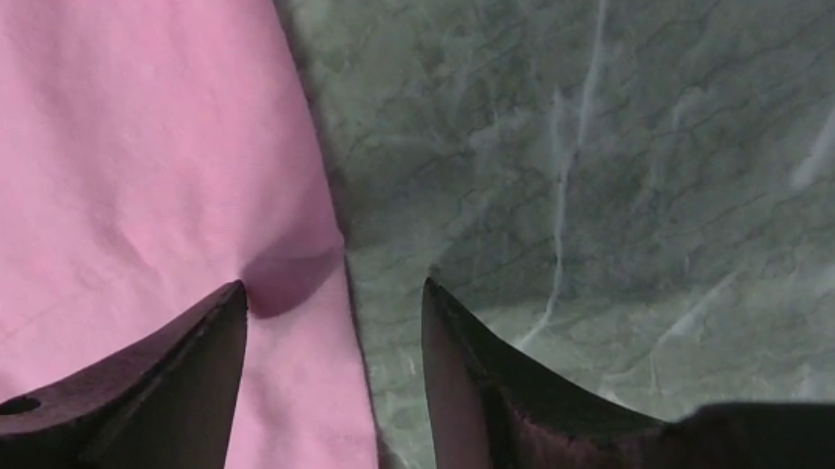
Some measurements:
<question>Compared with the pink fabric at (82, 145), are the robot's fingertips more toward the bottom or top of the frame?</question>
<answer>Bottom.</answer>
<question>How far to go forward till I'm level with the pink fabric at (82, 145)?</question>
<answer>About 2.4cm.</answer>
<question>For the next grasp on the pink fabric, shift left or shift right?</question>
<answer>Left.</answer>
